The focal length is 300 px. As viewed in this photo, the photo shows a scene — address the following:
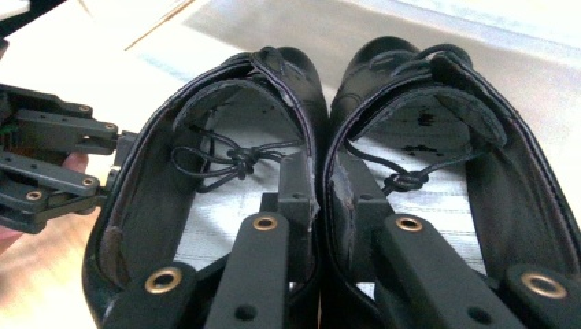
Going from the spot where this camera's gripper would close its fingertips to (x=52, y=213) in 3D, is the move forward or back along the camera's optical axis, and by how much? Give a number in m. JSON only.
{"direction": "forward", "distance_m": 0.029}

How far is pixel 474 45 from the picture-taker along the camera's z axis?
304 mm

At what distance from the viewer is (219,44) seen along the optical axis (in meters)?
0.35

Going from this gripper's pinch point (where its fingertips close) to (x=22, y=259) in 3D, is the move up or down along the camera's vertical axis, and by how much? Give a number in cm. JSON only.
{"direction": "down", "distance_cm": 6.9}

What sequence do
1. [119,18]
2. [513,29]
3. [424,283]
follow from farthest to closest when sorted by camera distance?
[119,18], [513,29], [424,283]

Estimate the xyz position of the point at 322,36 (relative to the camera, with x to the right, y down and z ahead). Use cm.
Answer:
(3.7, -14.4, 33.5)

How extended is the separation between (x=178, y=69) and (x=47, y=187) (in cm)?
22.4

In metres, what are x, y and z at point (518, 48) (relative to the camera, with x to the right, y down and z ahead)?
(0.229, -0.116, 0.296)

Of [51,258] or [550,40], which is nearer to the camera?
[51,258]

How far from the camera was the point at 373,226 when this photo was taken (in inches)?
3.08

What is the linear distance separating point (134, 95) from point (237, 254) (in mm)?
315

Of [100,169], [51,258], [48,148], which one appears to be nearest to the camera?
[48,148]

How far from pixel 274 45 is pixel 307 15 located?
64 mm

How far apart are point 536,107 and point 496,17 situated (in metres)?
0.13

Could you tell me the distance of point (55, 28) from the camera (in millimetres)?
404

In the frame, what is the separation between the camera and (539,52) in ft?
0.95

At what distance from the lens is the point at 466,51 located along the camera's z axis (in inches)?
11.86

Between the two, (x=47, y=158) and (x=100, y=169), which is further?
(x=100, y=169)

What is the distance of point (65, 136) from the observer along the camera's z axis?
17.7 centimetres

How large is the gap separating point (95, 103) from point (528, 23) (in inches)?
18.48

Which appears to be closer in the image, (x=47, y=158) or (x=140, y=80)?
(x=47, y=158)

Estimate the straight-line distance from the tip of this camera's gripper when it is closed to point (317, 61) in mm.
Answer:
234

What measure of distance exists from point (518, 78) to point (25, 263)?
1.477 ft

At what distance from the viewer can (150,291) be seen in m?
0.06

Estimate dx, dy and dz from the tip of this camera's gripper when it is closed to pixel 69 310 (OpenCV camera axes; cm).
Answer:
(-16.5, 9.7, 9.7)

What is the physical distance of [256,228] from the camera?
0.232 feet

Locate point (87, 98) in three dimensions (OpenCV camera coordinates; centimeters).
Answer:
(-22.3, -7.3, 32.4)
